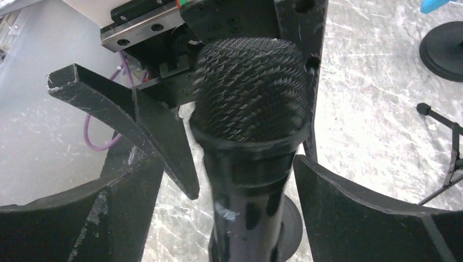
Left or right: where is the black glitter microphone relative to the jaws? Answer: Right for the black glitter microphone.
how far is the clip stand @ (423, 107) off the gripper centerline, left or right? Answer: 30.1 cm right or so.
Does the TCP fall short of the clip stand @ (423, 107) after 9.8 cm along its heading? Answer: Yes
